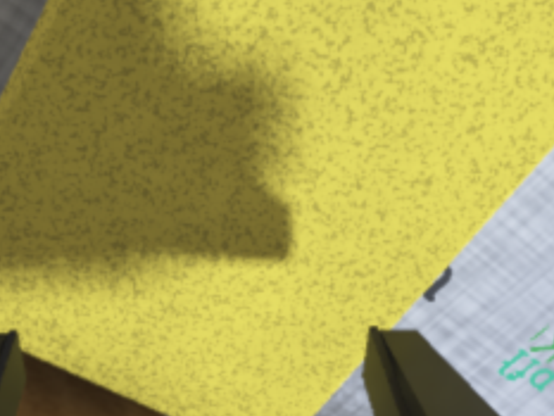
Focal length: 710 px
How long would a straight line from point (307, 217) to the sponge @ (315, 67) be?
A: 4.0 cm B: 2.3 cm
-> B
camera to the sponge @ (315, 67) distance pls
A: 9.8 cm B: 6.4 cm C: 2.8 cm D: 4.2 cm
-> A
How much distance separates the camera from point (51, 115)?
A: 9.6 cm B: 19.6 cm
-> A
What's the distance to point (307, 217) from the camera position?
A: 7.7 cm B: 10.8 cm
-> B
In terms of distance to the camera, which is greater: point (248, 345) or point (98, 10)?
A: point (248, 345) B: point (98, 10)
-> A
How far from the camera would you say point (148, 229) is?
A: 6.3 cm B: 10.6 cm
-> B
